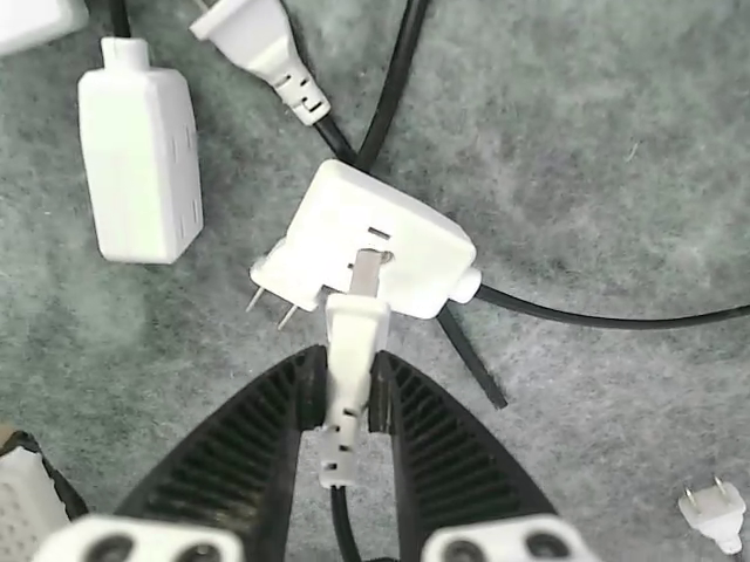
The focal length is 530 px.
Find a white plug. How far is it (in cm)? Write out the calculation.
Pixel: (138, 139)
Opposite edges: (131, 39), (148, 262)
Size in pixels = √((148 − 131)² + (262 − 39)²) = 224 px
True size ≈ 5.7 cm
Distance = focal length × true size / size in pixels = 530 × 5.7 / 224 = 13.5 cm
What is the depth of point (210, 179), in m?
0.16
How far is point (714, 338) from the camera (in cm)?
19.2
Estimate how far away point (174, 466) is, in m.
0.09
